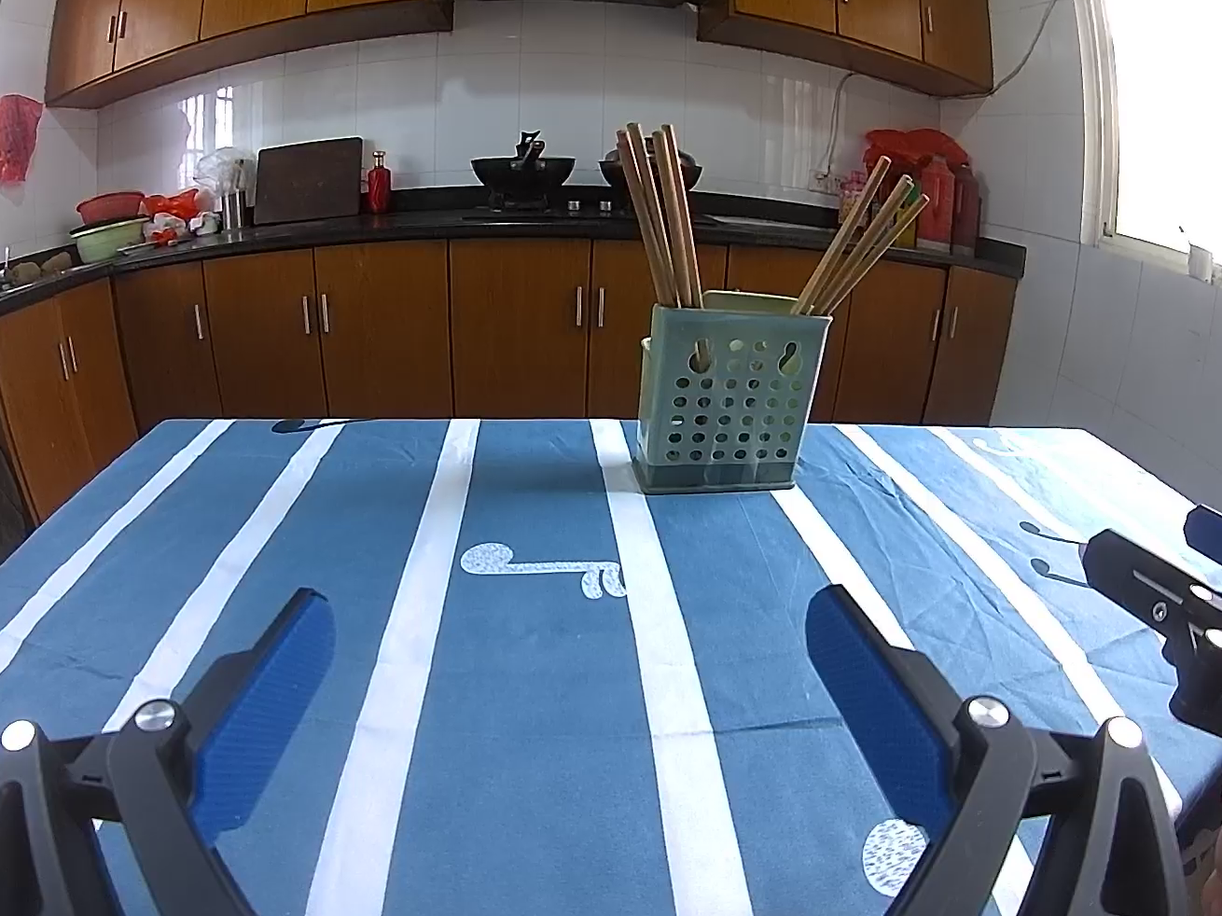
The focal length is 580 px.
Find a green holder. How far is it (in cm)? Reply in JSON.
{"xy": [727, 368], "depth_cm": 40.1}
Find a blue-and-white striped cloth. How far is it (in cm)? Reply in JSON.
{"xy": [572, 784], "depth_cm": 20.9}
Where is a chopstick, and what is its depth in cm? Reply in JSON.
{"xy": [655, 238], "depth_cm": 34.0}
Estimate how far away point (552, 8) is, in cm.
167.5
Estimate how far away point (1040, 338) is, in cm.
150.5
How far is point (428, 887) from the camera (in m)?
0.159
